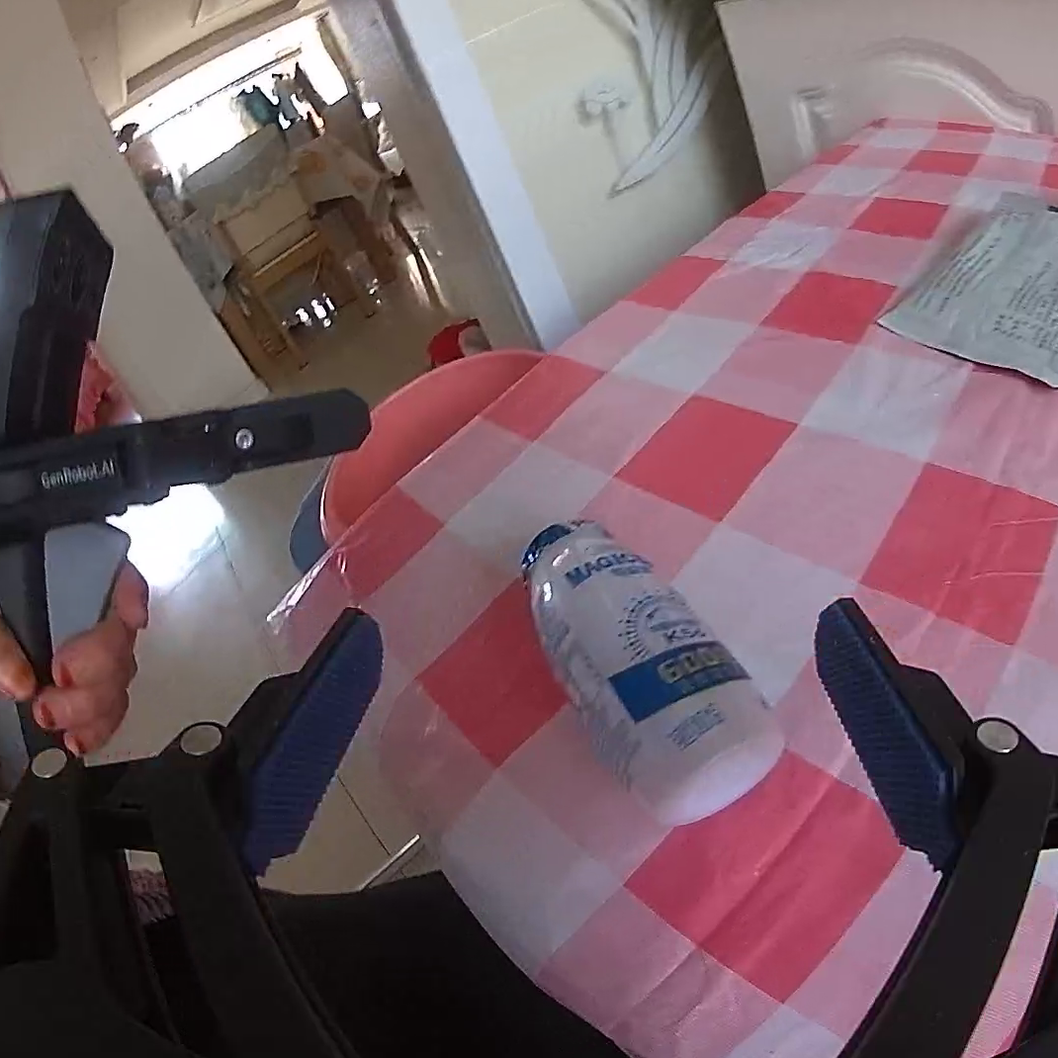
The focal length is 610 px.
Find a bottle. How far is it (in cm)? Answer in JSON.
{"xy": [680, 724], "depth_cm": 12.3}
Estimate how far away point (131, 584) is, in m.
0.164
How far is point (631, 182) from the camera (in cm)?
62.7
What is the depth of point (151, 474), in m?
0.112
